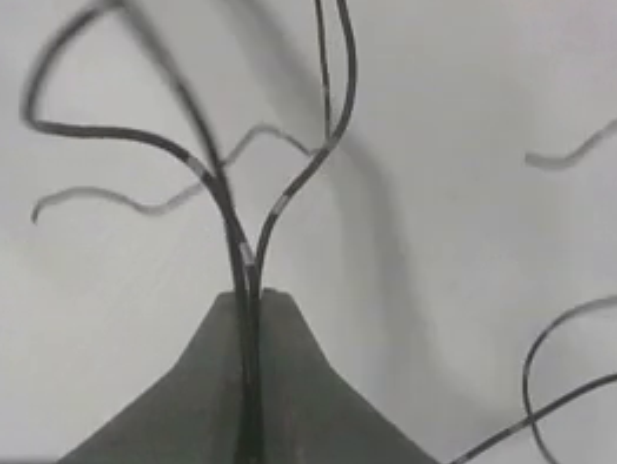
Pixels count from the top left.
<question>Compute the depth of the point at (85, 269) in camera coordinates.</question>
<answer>482 millimetres.</answer>
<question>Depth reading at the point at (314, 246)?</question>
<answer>449 millimetres.</answer>
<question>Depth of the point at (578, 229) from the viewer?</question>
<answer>415 millimetres.</answer>
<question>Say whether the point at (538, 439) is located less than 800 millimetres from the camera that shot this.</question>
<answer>Yes.</answer>
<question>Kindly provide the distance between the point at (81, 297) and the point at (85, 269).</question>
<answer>15 millimetres.</answer>
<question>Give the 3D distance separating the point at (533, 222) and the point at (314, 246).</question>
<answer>104 millimetres.</answer>
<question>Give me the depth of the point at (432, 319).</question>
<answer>427 millimetres.</answer>
